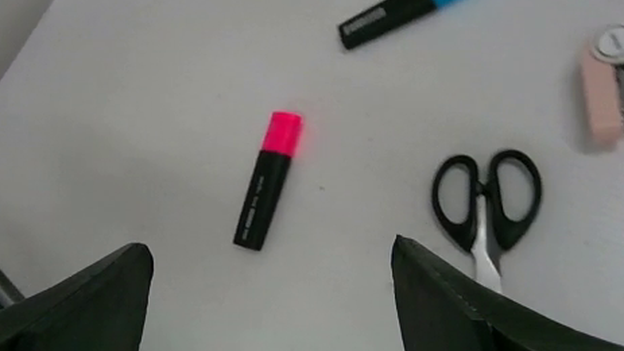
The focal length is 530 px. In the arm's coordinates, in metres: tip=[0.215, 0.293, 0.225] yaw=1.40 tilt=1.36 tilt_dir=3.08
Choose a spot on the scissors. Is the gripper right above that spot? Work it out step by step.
Scissors: at (485, 234)
Where the gripper would land: (440, 349)
Gap right in the image ≈ 0.036 m
Gap up in the image ≈ 0.062 m
Image right, in the arm's axes = (cos(yaw), sin(yaw)) = (cos(1.40), sin(1.40)) = (0.170, 0.985)
Image up, in the arm's axes = (-sin(yaw), cos(yaw)) = (-0.985, 0.170)
Move = gap right · image right + gap up · image up = 0.036 · (0.170, 0.985) + 0.062 · (-0.985, 0.170) = (-0.055, 0.046) m
Goal = tip + move = (0.215, 0.293) + (-0.055, 0.046) = (0.160, 0.339) m
Distance to move = √((-0.055)² + 0.046²) = 0.072 m
Lined up (within 0.02 m)? 0.072 ≥ 0.02, so no
